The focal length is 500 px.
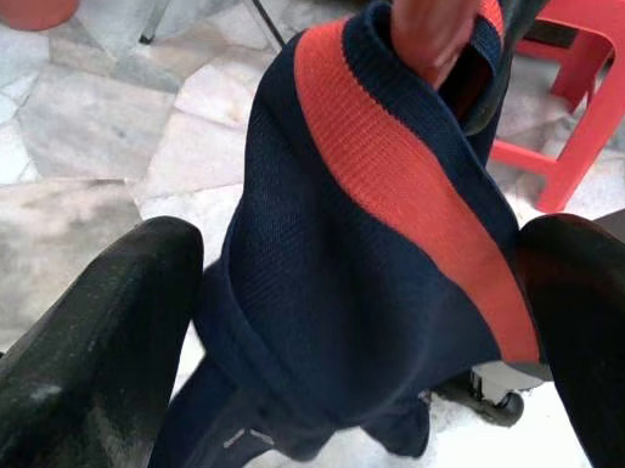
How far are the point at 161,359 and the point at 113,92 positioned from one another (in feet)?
3.629

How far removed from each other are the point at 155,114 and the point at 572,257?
1056 mm

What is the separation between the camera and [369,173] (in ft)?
0.261

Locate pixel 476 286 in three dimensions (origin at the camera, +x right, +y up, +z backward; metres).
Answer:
(0.031, -0.010, -0.094)

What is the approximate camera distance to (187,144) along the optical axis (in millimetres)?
1002

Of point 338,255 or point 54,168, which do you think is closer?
point 338,255

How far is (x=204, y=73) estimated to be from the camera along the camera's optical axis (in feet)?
3.593

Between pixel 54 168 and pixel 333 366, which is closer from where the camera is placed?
pixel 333 366

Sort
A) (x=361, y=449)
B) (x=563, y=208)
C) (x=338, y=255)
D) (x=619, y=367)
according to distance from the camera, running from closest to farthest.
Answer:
(x=619, y=367) < (x=338, y=255) < (x=361, y=449) < (x=563, y=208)

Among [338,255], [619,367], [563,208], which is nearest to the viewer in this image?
[619,367]

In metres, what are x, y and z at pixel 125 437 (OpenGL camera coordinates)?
(-0.025, -0.027, -0.067)

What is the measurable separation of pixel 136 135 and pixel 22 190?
9.27 inches

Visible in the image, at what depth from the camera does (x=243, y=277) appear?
9.6 centimetres

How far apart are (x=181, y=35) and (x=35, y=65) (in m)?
0.326

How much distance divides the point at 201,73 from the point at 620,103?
830 millimetres

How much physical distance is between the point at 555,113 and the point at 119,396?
3.919 ft

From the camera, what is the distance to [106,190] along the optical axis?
3.109 ft

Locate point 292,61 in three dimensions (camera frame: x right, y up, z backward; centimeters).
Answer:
(-0.3, 2.8, -7.8)

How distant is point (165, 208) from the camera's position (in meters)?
0.934

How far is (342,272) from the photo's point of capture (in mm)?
93

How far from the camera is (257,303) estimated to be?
9.8cm

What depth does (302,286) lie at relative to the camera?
9.6 cm
